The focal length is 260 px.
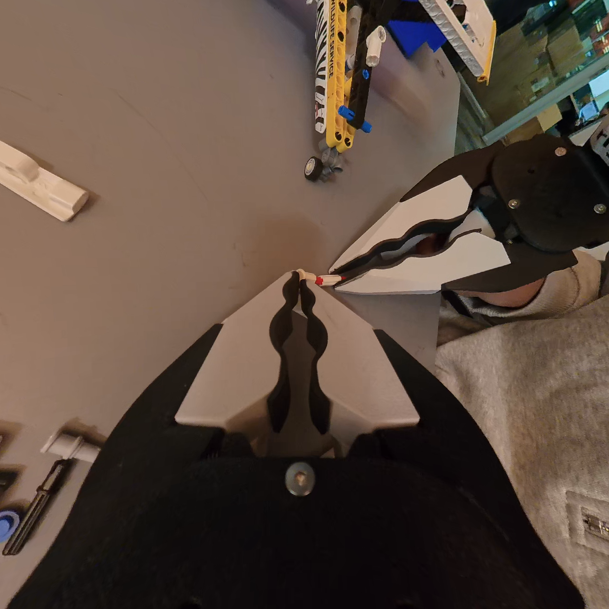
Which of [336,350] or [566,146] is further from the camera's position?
[566,146]

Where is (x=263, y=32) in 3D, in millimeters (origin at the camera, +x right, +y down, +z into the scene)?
(-32, -208, 195)

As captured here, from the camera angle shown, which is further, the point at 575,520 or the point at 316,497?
the point at 575,520

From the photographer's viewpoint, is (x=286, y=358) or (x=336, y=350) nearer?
(x=336, y=350)

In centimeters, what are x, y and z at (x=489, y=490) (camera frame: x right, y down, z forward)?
(3.8, 3.8, 5.2)

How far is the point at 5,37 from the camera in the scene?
104 mm

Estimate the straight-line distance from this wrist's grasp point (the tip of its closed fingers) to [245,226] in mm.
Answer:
46

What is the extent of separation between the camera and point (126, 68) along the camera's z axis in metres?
0.129

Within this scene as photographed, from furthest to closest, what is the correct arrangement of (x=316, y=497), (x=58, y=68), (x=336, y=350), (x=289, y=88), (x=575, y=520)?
(x=289, y=88), (x=575, y=520), (x=58, y=68), (x=336, y=350), (x=316, y=497)

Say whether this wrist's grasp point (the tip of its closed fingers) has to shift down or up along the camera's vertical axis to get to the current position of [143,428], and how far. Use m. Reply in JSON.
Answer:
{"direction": "down", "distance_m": 0.045}

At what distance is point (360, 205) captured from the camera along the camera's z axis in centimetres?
21.8

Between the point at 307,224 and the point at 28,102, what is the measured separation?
13.9cm

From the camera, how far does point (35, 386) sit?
8.7 centimetres

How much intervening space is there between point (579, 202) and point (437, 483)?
18.5cm

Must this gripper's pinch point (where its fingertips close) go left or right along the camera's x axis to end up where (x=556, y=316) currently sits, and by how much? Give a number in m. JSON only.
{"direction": "right", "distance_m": 0.224}

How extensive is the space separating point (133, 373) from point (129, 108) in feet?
0.421

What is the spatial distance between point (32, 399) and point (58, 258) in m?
0.052

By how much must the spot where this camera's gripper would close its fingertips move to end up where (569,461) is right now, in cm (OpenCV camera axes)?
(16.4, 11.2, 0.6)

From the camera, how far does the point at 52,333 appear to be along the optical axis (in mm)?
93

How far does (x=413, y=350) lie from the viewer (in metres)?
0.216

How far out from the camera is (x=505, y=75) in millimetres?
3253

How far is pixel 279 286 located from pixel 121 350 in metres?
0.070

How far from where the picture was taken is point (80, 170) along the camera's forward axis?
0.357 ft

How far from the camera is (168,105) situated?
13.8 cm

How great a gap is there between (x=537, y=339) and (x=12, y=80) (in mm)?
351

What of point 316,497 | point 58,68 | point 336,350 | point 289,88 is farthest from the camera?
point 289,88

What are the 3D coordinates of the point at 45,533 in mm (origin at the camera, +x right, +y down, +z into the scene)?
(-82, 73, 81)
